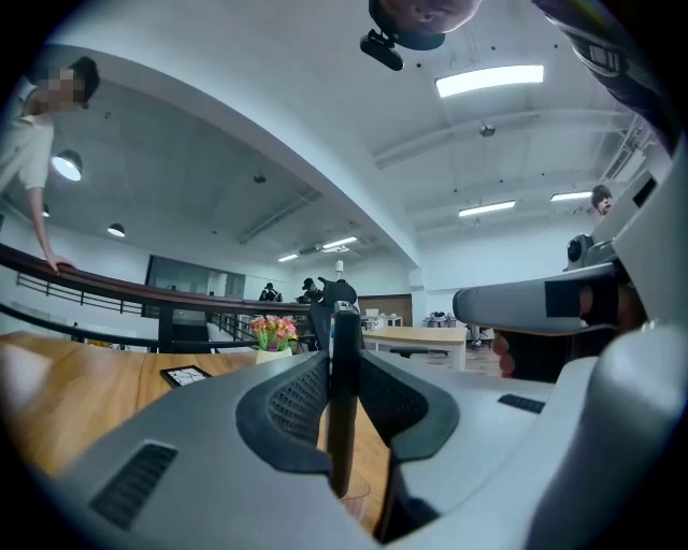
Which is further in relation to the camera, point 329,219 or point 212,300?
point 329,219

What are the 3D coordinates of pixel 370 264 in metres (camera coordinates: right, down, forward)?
(0.938, -0.304, 5.845)

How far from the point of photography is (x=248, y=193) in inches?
132.82

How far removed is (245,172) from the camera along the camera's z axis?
2716 millimetres

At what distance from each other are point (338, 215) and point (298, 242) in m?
2.24

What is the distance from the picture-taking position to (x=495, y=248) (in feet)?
12.22

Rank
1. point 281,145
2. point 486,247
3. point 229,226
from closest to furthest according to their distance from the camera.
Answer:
1. point 281,145
2. point 486,247
3. point 229,226

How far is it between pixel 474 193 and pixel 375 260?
144.89 inches

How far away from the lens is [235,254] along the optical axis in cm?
540.6

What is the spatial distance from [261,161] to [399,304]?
17.757 ft

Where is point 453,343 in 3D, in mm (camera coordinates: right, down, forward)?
(917, 595, 1162)

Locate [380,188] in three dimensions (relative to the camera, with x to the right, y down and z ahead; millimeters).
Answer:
(650, -1557, 2749)

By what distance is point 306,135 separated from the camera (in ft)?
4.40

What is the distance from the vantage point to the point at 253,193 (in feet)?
11.13

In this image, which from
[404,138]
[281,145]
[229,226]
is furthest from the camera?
[229,226]

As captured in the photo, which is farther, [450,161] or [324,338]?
[450,161]

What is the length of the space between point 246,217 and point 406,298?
5658mm

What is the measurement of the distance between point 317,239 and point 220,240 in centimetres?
355.2

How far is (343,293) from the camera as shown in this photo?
40.21 inches

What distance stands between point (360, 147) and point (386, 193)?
102.6 centimetres

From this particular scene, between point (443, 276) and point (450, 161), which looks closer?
point (450, 161)

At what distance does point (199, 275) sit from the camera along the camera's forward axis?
15.460 ft

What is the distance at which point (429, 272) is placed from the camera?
4732 mm
